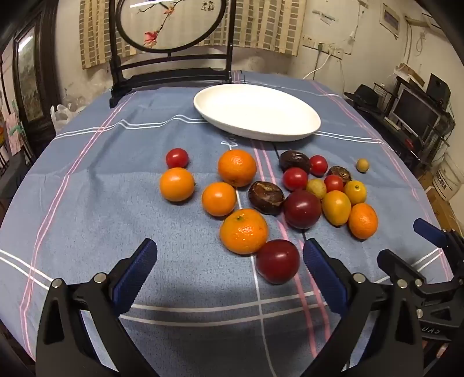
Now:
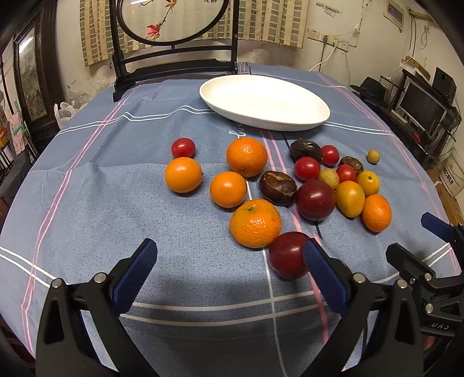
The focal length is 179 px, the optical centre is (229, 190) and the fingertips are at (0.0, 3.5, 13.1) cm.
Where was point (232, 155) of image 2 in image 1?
[223, 167]
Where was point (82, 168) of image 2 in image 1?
[80, 174]
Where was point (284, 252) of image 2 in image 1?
[272, 258]
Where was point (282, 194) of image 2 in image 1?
[270, 204]
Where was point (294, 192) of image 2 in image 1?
[281, 202]
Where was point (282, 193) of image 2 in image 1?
[270, 203]
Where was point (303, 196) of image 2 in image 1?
[290, 205]
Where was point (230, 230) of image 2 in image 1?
[220, 238]
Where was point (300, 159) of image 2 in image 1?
[289, 169]
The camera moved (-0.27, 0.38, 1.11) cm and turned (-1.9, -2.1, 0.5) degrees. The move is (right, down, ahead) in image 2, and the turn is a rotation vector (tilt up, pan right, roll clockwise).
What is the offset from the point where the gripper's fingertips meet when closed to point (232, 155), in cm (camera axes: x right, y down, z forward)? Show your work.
Same point in image 1: (223, 167)
Lens distortion: small
Corrected for the turn = (223, 167) rotated by (1.9, 2.1, -0.5) degrees = (229, 161)
Disparity in y = 161 - 155 = 6 px, too small to triangulate
Depth by eye ≈ 18.3 cm
Right of the camera = (x - centre x) × depth / focal length = (232 - 229) × 18.3 / 179 = 0.3 cm
Down from the camera = (y - centre y) × depth / focal length = (155 - 190) × 18.3 / 179 = -3.6 cm
From the fingertips = (right, down, depth) - fingertips = (0.3, -3.6, 18.3) - (0.0, 3.5, 13.1) = (0.3, -7.1, 5.2) cm
Between the fingers? no
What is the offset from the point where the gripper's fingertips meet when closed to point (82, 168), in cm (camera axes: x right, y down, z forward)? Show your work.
Same point in image 1: (80, 174)
Lens distortion: too large to triangulate
Depth by eye ≈ 19.1 cm
Right of the camera ≈ -21.1 cm
Down from the camera ≈ -3.2 cm
From the fingertips = (right, down, depth) - fingertips = (-21.1, -3.2, 19.1) - (0.0, 3.5, 13.1) = (-21.1, -6.7, 6.0) cm
Between the fingers? no
